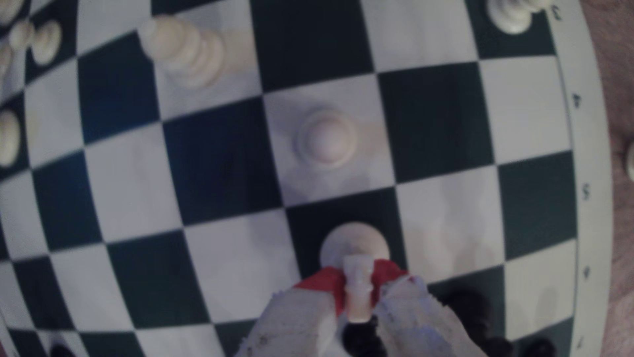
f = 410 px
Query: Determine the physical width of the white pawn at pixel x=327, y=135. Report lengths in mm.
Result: Around 17 millimetres across.
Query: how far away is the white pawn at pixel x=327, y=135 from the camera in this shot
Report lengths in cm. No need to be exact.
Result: The camera is 12 centimetres from the white pawn at pixel x=327, y=135.
